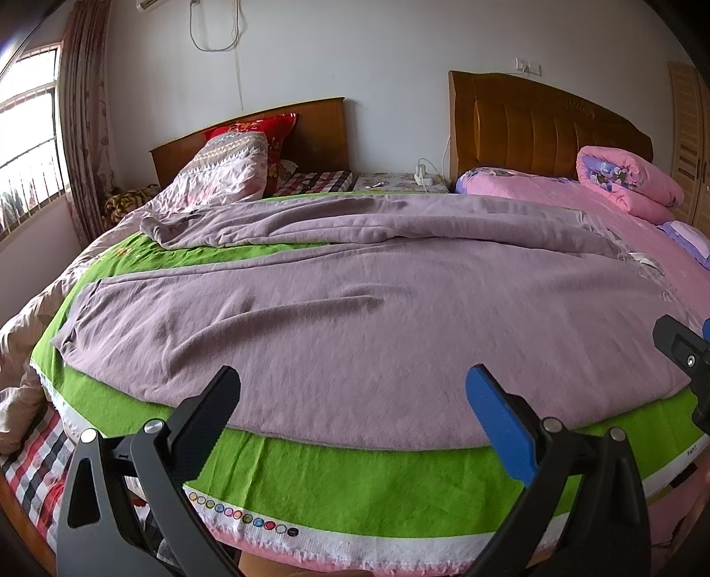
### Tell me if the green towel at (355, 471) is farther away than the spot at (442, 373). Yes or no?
No

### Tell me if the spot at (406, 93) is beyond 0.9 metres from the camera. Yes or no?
Yes

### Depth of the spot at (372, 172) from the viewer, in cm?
153.3

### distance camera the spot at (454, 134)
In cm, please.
125.1

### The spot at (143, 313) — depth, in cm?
25.1

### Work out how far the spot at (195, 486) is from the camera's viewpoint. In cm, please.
11.5

